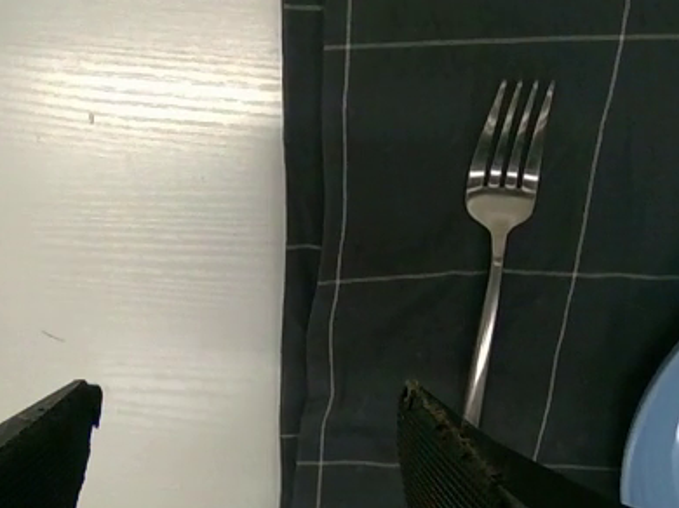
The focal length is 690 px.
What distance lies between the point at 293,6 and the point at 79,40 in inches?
3.36

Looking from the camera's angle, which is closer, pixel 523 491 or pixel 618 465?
pixel 523 491

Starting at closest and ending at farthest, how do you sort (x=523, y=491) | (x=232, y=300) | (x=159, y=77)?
1. (x=523, y=491)
2. (x=159, y=77)
3. (x=232, y=300)

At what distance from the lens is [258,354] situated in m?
0.30

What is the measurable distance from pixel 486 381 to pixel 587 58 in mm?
131

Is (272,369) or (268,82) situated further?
(272,369)

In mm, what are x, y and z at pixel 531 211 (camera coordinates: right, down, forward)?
(74, -16, 277)

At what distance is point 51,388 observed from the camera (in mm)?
303

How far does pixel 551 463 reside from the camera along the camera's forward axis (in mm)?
306

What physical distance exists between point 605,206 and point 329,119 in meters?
0.11

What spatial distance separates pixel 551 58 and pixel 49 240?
213 mm

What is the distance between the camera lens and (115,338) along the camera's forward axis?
0.30m

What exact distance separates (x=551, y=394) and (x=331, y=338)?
96 mm

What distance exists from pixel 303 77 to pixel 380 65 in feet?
0.10

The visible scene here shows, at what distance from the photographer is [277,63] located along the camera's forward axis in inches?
10.60

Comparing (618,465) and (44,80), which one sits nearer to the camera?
(44,80)

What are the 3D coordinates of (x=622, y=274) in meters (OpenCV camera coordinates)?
(0.111, 0.009, 0.283)

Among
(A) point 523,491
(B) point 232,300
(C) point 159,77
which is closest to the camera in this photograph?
(A) point 523,491

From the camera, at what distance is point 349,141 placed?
0.884 feet

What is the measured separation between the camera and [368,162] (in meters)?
0.27

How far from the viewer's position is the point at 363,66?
0.26 metres

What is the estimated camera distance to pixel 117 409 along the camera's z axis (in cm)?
30.6

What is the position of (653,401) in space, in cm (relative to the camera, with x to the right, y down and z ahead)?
(12.2, 5.8, 27.5)
